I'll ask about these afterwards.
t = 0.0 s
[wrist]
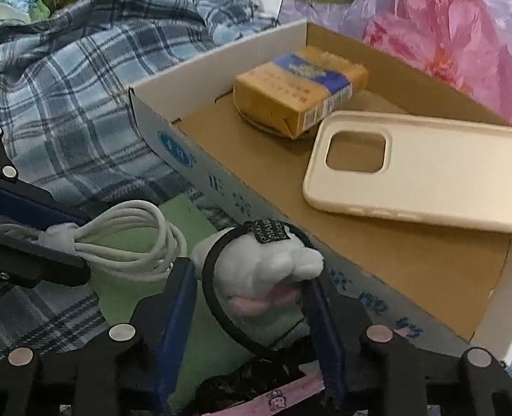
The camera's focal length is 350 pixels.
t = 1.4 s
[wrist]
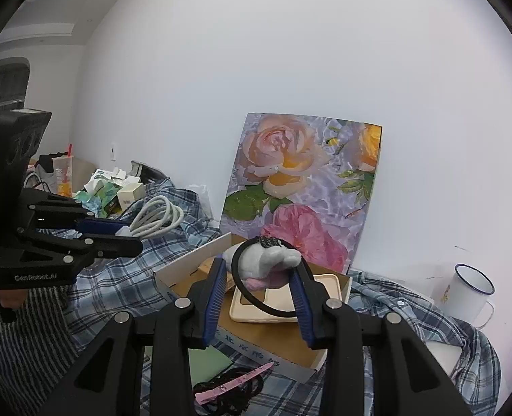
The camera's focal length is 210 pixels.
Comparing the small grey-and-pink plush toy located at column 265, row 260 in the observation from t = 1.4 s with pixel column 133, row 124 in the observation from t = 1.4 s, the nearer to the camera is the small grey-and-pink plush toy located at column 265, row 260 in the observation from t = 1.4 s.
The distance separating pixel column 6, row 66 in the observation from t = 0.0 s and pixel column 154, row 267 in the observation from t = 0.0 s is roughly 287 millimeters.
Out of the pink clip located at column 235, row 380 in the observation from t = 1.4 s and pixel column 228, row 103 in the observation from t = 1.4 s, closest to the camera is the pink clip located at column 235, row 380 in the observation from t = 1.4 s.
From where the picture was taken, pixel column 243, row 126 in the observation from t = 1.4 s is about 478 millimeters away.
